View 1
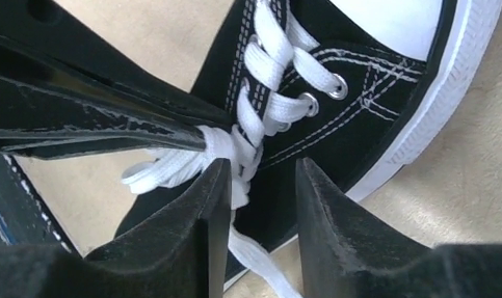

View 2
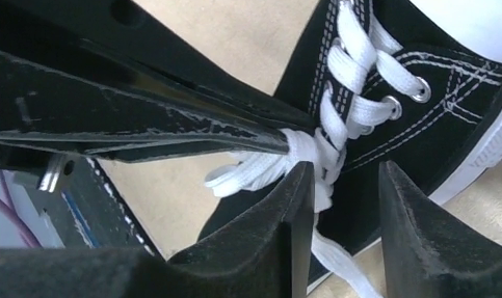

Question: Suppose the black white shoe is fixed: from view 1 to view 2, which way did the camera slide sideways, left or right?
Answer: left

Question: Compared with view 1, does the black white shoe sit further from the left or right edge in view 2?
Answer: left

